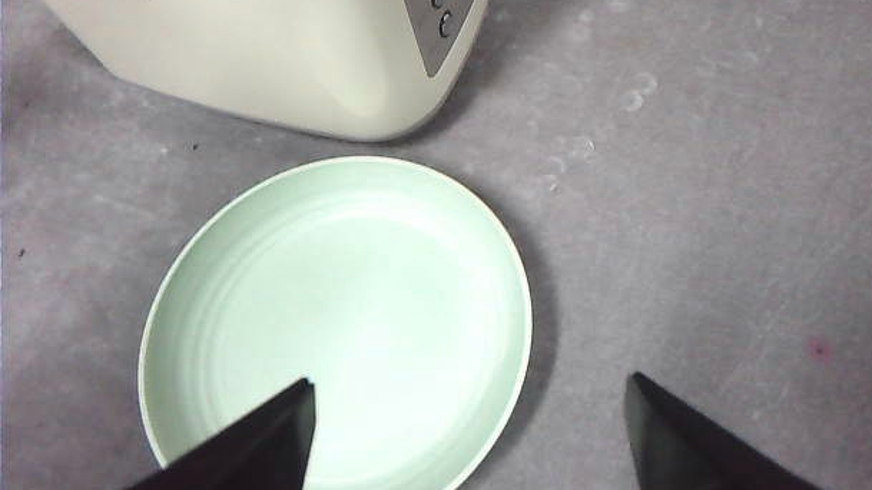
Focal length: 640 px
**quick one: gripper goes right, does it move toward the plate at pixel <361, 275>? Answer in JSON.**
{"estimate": false}

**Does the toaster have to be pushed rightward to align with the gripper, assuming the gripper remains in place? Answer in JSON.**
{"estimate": true}

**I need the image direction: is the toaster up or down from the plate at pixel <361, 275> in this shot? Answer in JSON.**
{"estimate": "up"}

